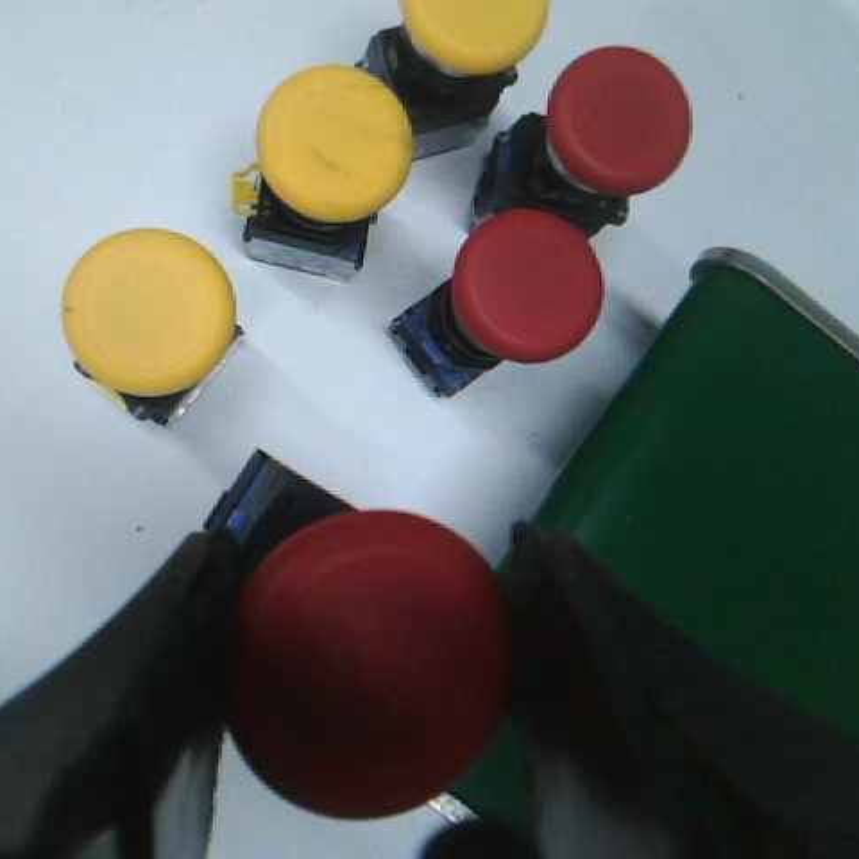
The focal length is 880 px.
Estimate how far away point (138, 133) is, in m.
0.28
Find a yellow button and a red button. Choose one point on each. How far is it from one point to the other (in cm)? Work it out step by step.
Yellow button: at (335, 133), depth ≈ 21.0 cm
Red button: at (616, 106), depth ≈ 22.1 cm
Gap across the image ≈ 7.1 cm
Depth gap = 22.1 − 21.0 = 1.1 cm
Total distance = √(gap across the image² + depth gap²) = √(7.1² + 1.1²) = 7.2 cm
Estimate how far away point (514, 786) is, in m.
0.20
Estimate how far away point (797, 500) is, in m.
0.23
